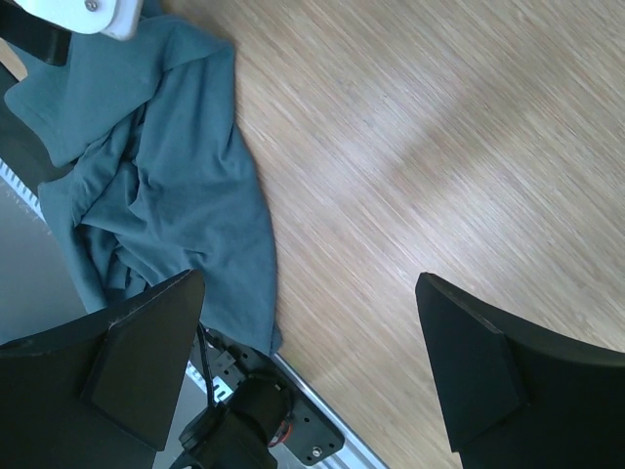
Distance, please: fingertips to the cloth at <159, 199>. 28.1 cm
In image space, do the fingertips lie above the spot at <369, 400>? yes
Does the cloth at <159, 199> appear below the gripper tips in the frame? no
